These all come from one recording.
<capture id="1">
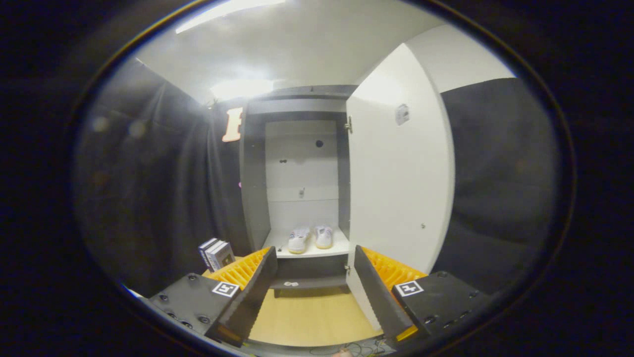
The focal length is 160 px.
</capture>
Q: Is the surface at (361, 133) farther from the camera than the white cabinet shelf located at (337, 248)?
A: no
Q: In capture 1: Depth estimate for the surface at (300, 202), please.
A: 77.2 centimeters
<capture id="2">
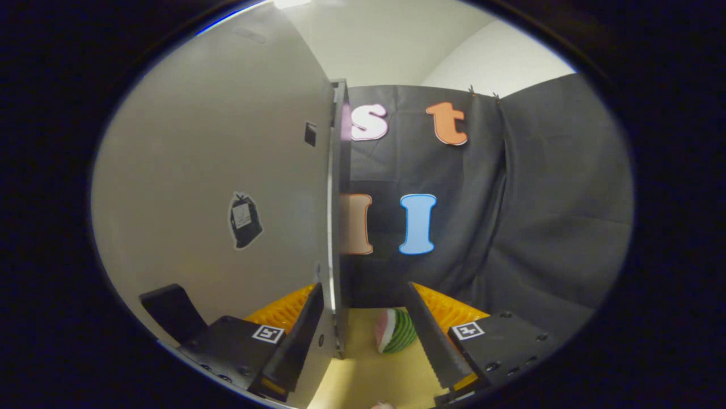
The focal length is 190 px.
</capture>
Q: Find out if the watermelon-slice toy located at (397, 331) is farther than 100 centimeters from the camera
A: no
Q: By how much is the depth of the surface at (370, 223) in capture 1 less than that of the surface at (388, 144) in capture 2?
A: 36.1 centimeters
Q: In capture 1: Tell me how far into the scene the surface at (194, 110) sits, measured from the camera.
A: 71.6 centimeters
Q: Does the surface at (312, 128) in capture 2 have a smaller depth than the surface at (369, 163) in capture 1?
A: yes
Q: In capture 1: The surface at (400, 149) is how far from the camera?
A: 25.2 centimeters
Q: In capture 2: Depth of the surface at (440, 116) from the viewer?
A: 69.4 centimeters
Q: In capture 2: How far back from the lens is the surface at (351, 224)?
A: 77.6 centimeters
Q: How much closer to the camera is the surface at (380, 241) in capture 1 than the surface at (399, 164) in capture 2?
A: 42.0 centimeters
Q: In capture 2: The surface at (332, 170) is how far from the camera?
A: 35.1 centimeters
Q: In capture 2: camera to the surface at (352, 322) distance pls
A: 67.5 centimeters
